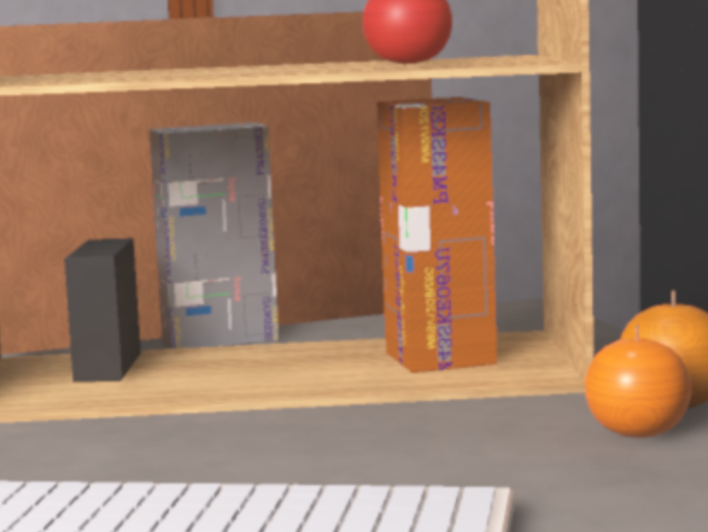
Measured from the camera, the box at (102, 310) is 112.1 centimetres away.
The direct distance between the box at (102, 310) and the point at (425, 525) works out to 43.2 centimetres.
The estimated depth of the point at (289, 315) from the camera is 166.3 centimetres.
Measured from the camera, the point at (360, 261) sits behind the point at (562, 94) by 57.3 centimetres.
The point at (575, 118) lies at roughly 105.6 centimetres from the camera.
